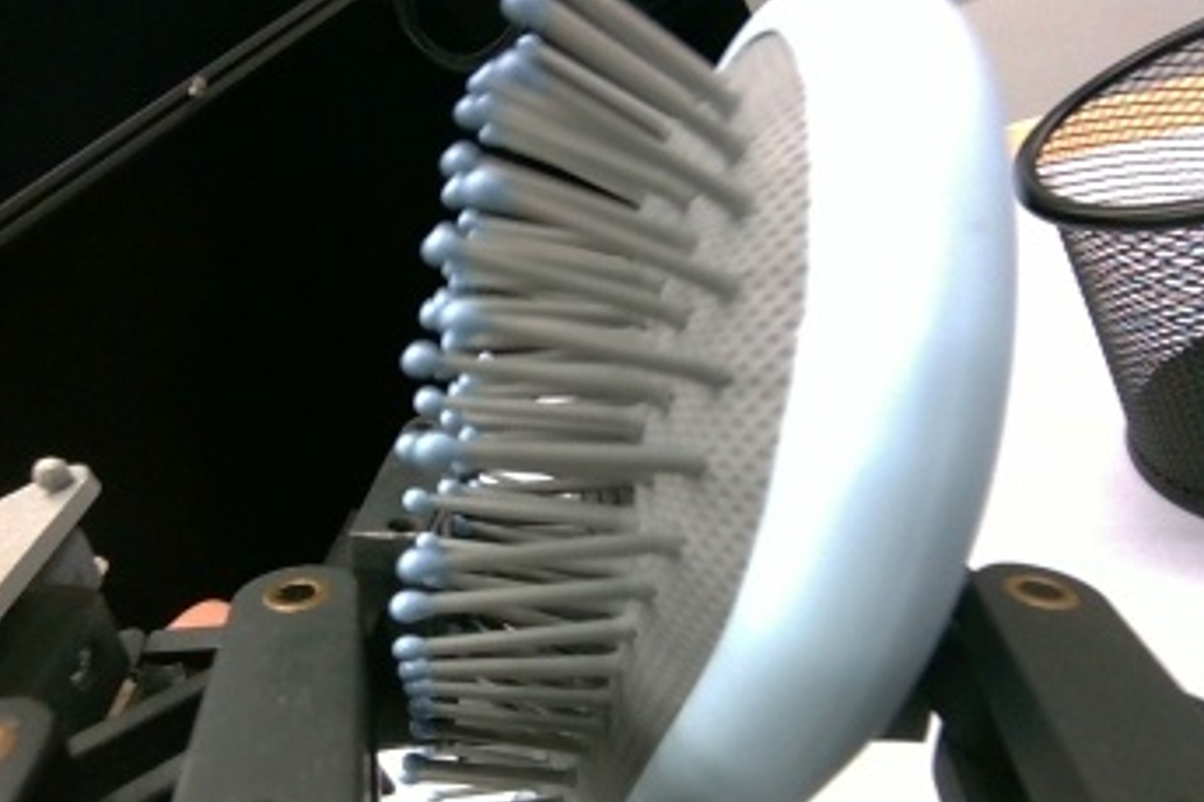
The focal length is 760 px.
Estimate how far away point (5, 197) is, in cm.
98.0
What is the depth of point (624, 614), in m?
0.072
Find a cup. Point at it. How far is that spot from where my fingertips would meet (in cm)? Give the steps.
Where the fingertips would meet: pixel (618, 460), depth ≈ 11.2 cm
Cup: pixel (1202, 295), depth ≈ 15.4 cm
Ahead = object depth - fingertip depth = 15.4 - 11.2 = 4.2 cm
Right of the fingertips ≈ 12.2 cm
Down from the fingertips ≈ -3.1 cm
Straight-line distance = √(ahead² + right² + down²) = √(4.2² + 12.2² + (-3.1)²) = 13.3 cm
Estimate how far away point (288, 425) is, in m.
1.252
